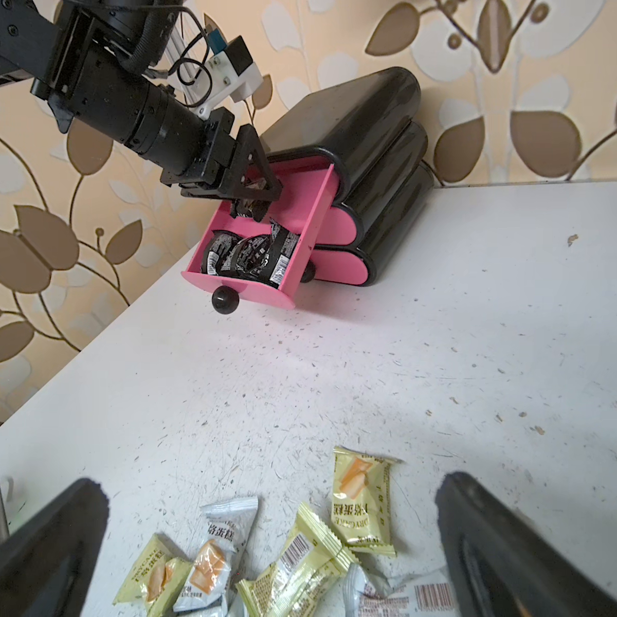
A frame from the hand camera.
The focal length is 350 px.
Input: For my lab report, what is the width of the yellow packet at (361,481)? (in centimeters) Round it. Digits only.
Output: 4
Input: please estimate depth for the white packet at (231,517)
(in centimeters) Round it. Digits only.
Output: 31
